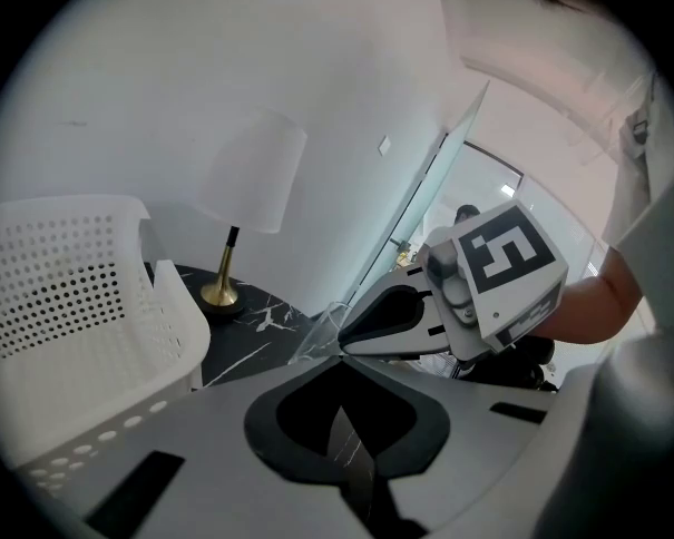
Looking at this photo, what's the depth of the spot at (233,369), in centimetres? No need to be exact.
approx. 24 centimetres
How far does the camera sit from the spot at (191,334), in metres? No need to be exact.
approx. 0.07 metres
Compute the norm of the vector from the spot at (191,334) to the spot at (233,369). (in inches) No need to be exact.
approx. 10 inches
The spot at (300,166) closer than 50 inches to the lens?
yes
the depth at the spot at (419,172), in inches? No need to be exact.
approx. 52 inches
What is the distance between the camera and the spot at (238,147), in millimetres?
approx. 185 millimetres
